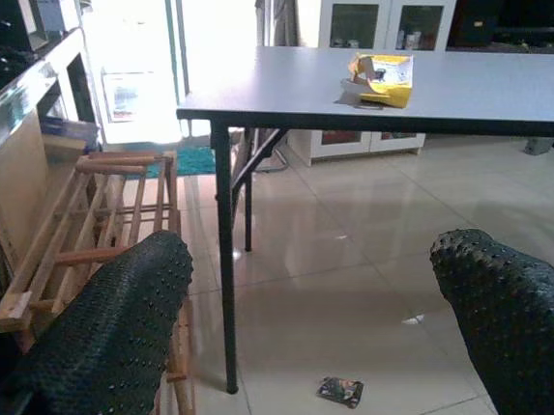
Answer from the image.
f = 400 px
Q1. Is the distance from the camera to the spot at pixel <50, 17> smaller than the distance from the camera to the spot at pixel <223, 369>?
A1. no

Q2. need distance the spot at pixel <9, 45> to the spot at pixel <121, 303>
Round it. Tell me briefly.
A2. ~102 cm

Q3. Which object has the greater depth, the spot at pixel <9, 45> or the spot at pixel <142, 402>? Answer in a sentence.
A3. It's the spot at pixel <9, 45>.

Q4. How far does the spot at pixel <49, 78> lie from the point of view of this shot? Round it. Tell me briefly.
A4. Depth: 96 cm.

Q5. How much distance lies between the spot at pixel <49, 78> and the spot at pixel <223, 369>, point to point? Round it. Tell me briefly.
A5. 82 cm or so.

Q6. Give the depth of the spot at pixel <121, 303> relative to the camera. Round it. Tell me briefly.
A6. Looks like 7 cm.

